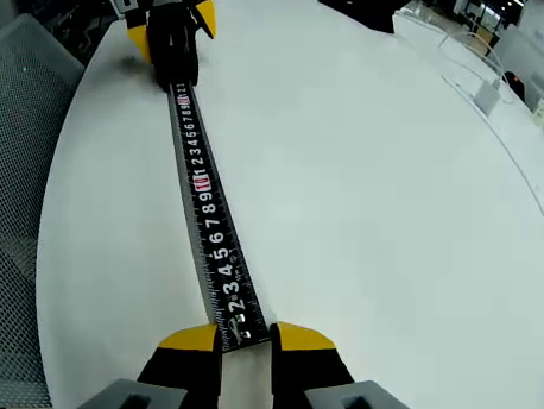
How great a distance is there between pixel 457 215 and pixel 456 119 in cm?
18.0

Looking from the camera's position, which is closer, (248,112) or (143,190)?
(143,190)

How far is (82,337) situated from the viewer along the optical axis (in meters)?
0.107

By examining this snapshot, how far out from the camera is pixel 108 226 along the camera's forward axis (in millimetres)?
147

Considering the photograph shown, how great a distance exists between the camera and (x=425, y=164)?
0.211 meters

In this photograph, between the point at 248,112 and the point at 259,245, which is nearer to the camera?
the point at 259,245

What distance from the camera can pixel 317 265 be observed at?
0.496 ft

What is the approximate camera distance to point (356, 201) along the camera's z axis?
17.9 centimetres

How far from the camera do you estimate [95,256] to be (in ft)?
0.443

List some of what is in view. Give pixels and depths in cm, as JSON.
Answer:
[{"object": "blade", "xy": [209, 219], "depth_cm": 15.1}]

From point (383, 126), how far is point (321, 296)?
7.04 inches

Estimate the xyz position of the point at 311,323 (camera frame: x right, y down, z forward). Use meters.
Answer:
(0.024, 0.069, 0.133)

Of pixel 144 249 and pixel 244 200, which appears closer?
pixel 144 249

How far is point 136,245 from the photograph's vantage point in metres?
0.143

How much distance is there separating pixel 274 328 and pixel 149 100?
0.233 meters

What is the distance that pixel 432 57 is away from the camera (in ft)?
1.299

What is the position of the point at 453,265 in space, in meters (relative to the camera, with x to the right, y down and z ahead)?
(0.147, 0.049, 0.160)

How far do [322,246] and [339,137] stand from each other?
0.104m
